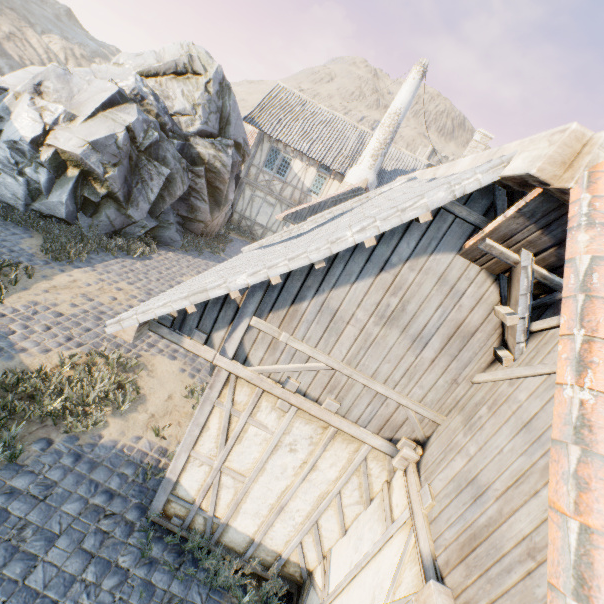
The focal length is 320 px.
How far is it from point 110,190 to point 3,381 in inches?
308

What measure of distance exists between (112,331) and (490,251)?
3510 mm

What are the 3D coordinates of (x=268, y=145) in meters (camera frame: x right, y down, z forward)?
(-1.91, -9.05, 18.31)

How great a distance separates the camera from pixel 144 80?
1250 cm

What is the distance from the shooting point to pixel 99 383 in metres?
5.98

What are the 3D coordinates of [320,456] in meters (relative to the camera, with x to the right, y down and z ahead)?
(0.23, 1.87, 3.92)

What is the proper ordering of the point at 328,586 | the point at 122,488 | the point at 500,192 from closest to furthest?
the point at 500,192, the point at 328,586, the point at 122,488

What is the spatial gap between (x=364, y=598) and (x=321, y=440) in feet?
4.90

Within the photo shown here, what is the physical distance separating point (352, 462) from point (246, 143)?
51.6 ft

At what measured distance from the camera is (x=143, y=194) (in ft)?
38.7

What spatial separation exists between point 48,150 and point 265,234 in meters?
11.5

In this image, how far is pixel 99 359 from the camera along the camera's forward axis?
21.9 ft

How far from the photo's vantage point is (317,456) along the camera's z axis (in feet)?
12.7

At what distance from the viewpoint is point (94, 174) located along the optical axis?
10572mm

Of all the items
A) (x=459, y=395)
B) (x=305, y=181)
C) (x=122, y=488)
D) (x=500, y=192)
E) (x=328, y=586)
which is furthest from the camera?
(x=305, y=181)

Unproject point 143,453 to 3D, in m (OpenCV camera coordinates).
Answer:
(-2.64, 2.53, 5.45)

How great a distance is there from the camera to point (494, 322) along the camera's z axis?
2.90 metres

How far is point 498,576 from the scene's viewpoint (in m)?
1.97

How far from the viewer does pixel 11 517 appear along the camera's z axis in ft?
13.2

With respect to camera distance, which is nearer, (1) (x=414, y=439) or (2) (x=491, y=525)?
(2) (x=491, y=525)

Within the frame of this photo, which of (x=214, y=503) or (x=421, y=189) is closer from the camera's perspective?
(x=421, y=189)

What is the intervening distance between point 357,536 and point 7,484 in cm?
455

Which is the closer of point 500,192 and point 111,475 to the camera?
point 500,192
